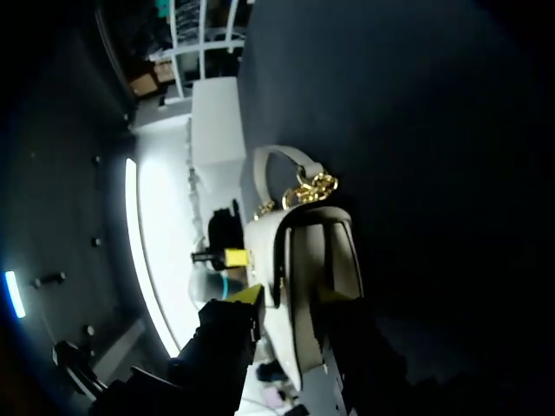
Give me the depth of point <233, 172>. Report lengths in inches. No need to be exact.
about 23 in

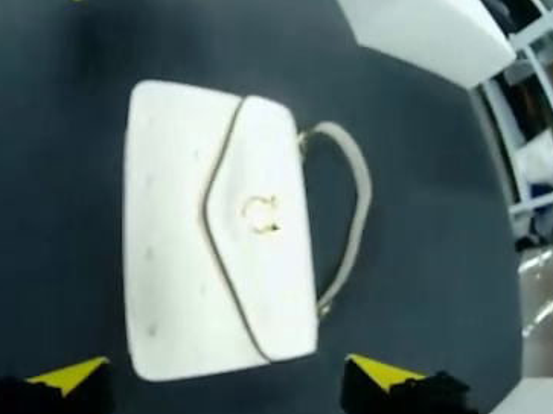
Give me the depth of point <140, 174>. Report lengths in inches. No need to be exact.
about 7 in

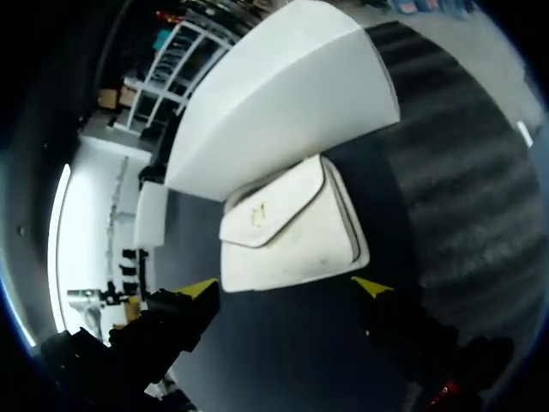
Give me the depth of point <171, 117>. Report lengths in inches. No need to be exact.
about 69 in

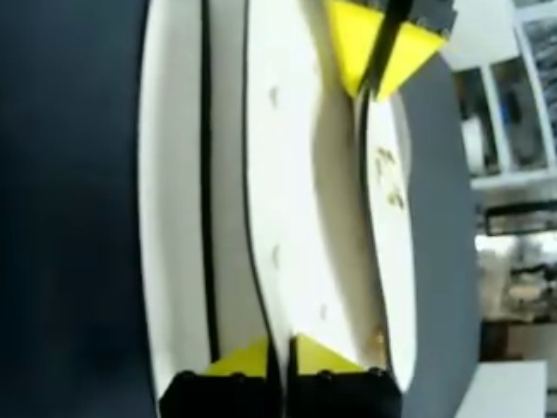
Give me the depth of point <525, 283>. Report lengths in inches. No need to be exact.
about 126 in

